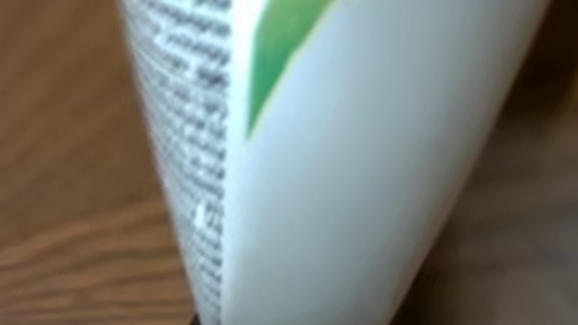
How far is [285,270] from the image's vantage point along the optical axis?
0.064 metres

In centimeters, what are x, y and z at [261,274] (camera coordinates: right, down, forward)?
(-0.3, 1.2, 6.5)

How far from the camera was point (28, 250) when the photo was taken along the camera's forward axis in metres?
0.220

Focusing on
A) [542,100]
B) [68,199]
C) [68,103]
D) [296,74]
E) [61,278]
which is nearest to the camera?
[296,74]

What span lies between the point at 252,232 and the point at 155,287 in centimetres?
13.3

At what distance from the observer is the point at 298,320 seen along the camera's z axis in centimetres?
6.7

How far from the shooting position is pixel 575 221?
10.4 centimetres

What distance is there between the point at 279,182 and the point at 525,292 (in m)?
0.077

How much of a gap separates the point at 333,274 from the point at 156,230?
114mm

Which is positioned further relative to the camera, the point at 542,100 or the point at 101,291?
the point at 101,291

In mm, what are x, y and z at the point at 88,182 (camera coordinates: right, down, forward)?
(-59, 6, 177)

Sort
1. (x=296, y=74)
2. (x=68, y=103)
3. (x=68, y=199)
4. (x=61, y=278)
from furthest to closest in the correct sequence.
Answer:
(x=61, y=278), (x=68, y=199), (x=68, y=103), (x=296, y=74)

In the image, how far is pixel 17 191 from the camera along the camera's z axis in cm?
20.3

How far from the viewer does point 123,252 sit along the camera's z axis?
18.6cm

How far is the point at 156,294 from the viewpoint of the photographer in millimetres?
187

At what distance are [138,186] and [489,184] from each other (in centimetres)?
9.6

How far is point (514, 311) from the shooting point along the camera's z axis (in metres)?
0.121

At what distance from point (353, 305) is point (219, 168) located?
22 mm

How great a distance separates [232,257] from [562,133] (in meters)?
0.062

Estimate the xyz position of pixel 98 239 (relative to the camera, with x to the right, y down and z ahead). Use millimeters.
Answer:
(-60, 24, 190)

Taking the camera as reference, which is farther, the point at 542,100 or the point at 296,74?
the point at 542,100

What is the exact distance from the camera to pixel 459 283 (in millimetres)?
124

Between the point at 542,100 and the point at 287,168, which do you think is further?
the point at 542,100
